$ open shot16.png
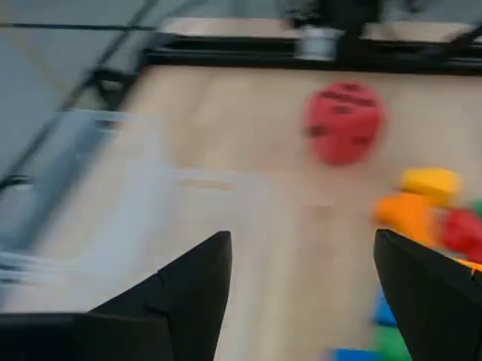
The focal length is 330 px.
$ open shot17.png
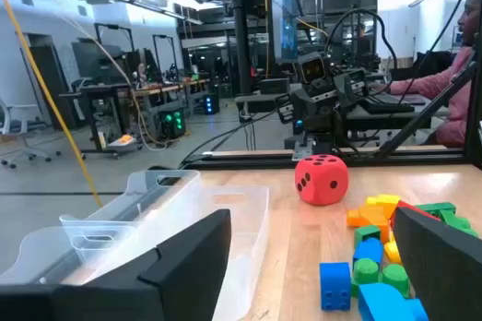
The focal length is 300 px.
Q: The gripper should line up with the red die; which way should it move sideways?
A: right
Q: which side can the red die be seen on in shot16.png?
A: right
